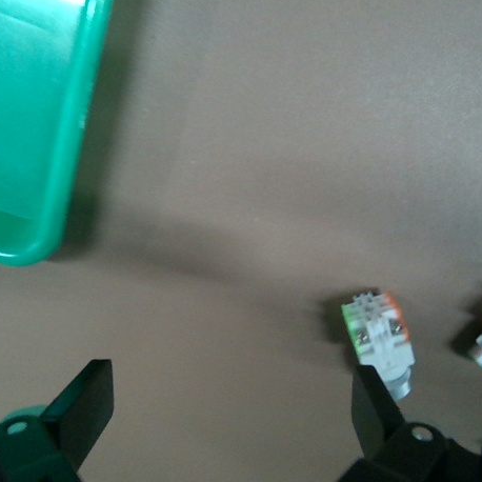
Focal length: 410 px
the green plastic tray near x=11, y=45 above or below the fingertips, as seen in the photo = above
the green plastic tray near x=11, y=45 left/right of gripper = left
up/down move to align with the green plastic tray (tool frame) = 15.6cm up
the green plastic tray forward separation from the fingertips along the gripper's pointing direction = 6.1cm
